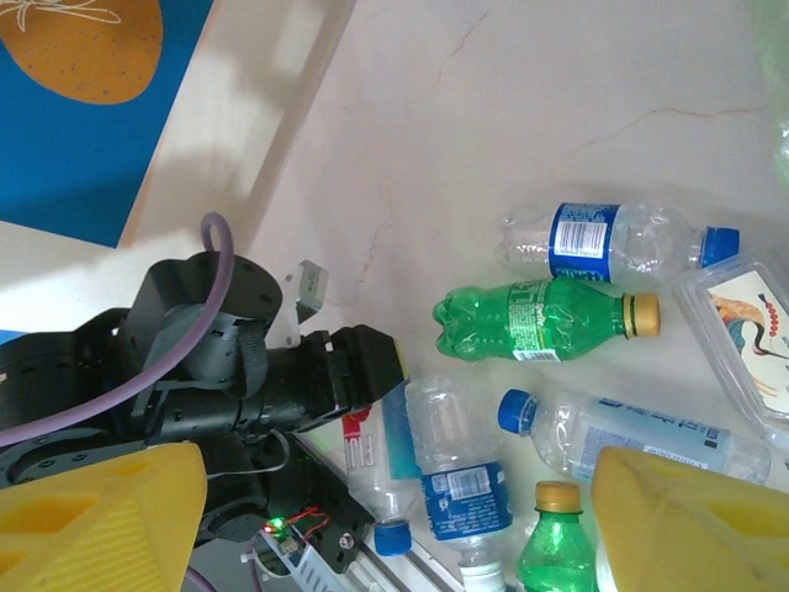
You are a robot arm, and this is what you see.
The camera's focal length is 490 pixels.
side shift to align with the green bottle at column 557, row 320 (centimeters) = right: 11
offset from gripper axis to the blue label at column 466, row 500 (centimeters) = right: 5, then down: 21
